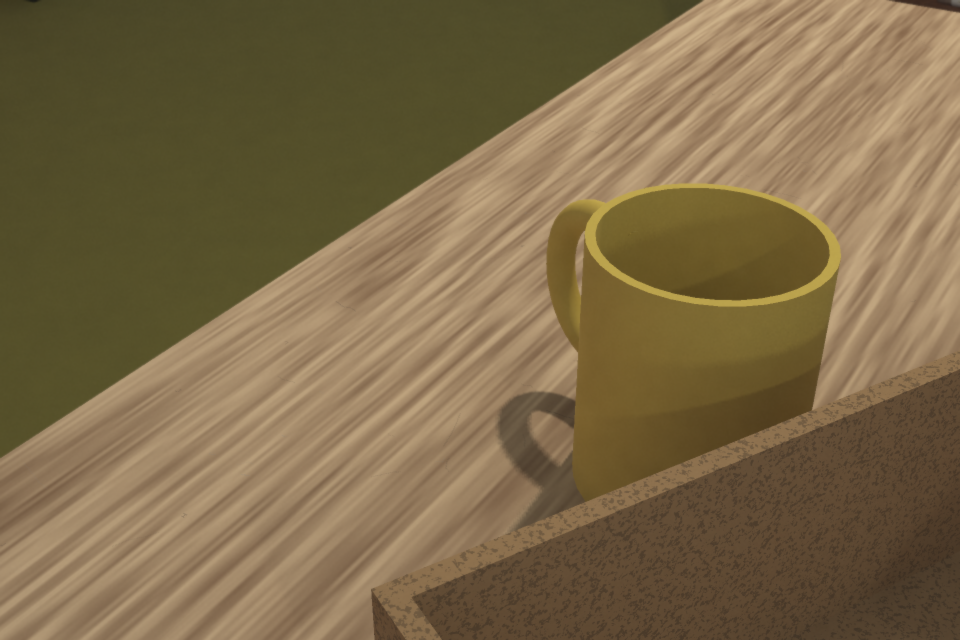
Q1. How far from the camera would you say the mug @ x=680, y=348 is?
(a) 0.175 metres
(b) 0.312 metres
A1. b

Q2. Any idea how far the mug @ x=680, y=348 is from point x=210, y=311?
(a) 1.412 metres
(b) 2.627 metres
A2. a

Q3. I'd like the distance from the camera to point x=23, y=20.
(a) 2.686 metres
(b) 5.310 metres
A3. a

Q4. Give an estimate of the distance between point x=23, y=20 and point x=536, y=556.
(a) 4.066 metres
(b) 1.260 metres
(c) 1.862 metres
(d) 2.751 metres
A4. d

